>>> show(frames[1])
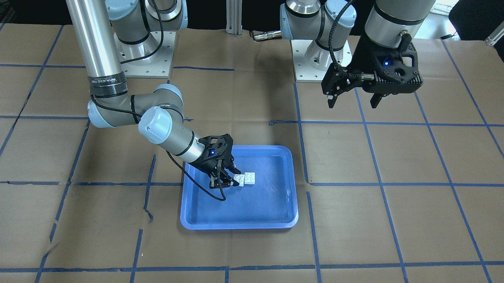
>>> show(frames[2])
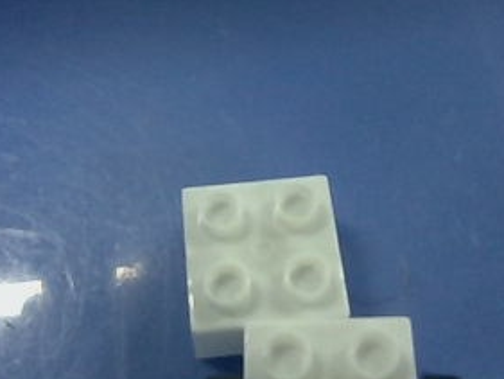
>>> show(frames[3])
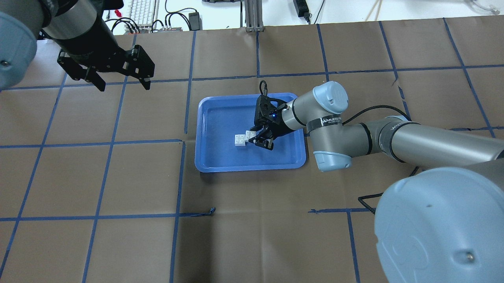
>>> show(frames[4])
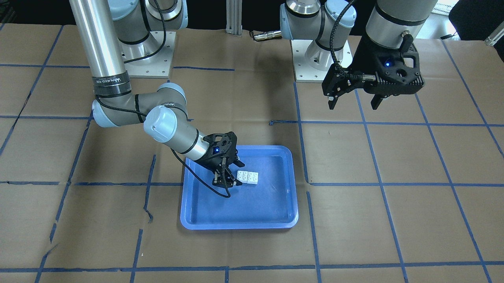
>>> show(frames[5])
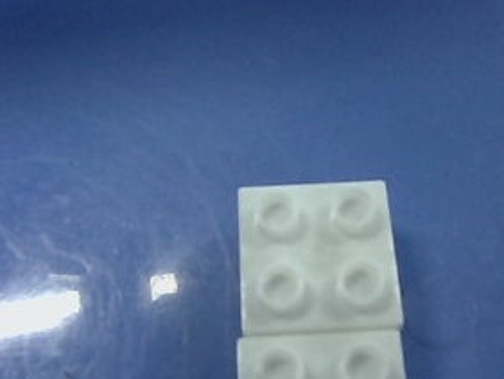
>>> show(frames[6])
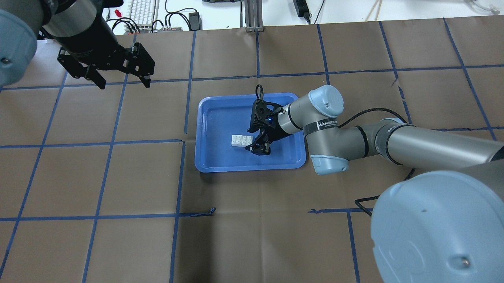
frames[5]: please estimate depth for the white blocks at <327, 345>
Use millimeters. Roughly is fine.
165 millimeters
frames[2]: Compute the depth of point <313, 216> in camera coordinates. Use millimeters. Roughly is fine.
178 millimeters
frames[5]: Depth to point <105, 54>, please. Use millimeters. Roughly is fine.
222 millimeters
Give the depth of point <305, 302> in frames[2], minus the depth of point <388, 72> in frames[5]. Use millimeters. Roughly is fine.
-46 millimeters
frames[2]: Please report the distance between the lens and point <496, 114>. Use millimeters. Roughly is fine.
213 millimeters
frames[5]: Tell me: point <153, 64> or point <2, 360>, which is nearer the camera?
point <2, 360>
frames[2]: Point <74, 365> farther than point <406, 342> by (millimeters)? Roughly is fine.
26 millimeters
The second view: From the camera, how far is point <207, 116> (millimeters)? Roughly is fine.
213 millimeters
